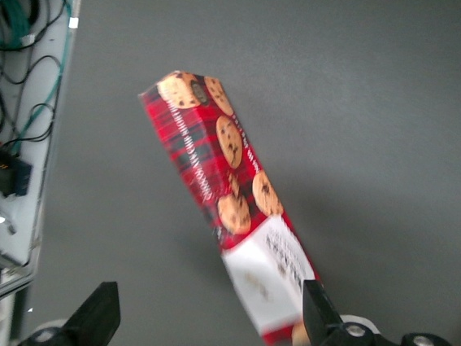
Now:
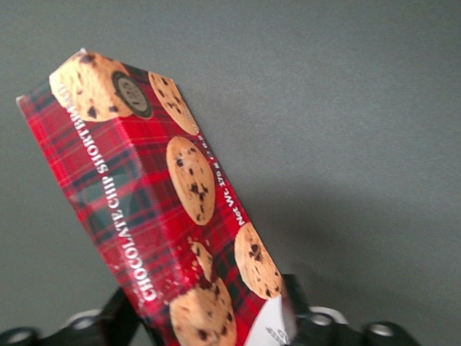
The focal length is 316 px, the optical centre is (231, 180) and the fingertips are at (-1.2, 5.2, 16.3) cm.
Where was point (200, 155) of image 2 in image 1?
[234, 127]
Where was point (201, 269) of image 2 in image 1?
[233, 189]
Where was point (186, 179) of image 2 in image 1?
[226, 141]
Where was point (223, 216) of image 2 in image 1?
[247, 166]
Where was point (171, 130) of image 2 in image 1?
[218, 112]
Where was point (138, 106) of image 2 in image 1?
[202, 99]
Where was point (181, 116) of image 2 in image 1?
[223, 103]
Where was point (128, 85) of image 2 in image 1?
[197, 87]
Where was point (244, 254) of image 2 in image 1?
[258, 189]
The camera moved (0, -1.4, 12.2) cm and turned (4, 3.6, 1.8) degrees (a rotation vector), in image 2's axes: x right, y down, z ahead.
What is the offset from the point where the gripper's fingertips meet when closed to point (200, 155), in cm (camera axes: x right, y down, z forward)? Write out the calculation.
Match in image 1: (234, 127)
Lens distortion: small, but there's too little parallax to triangulate reliably
Depth by eye ≈ 18.8 cm
Right of the camera = (x − centre x) × depth / focal length = (200 − 231) × 18.8 / 316 = -1.8 cm
Down from the camera = (y − centre y) × depth / focal length = (155 − 180) × 18.8 / 316 = -1.5 cm
From the fingertips = (right, down, depth) − fingertips = (-1.8, -1.5, 18.8) − (-1.2, 5.2, 16.3) = (-0.6, -6.7, 2.5) cm
Would closing now pinch that exact spot? no
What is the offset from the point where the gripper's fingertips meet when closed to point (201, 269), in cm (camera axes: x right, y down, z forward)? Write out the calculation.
Match in image 1: (233, 189)
Lens distortion: small
Corrected for the turn = (233, 189) rotated by (-4, -3.6, -1.8) degrees = (214, 211)
Parallax in y = 211 − 269 = -58 px
Pixels from centre = 211 − 180 = 31 px
Depth = (focal length × move down − pixels from centre × move ahead) / parallax = (316 × (-1.4) − 31 × 12.2) / (-58) = (-442.4 − 378.2) / (-58) = -820.6 / (-58) = 14.1 cm
Right of the camera = (x − centre x) × depth / focal length = (201 − 231) × 14.1 / 316 = -1.3 cm
Down from the camera = (y − centre y) × depth / focal length = (269 − 180) × 14.1 / 316 = 4.0 cm
From the fingertips = (right, down, depth) − fingertips = (-1.3, 4.0, 14.1) − (-1.2, 5.2, 16.3) = (-0.1, -1.2, -2.2) cm
Would closing now pinch that exact spot? maybe
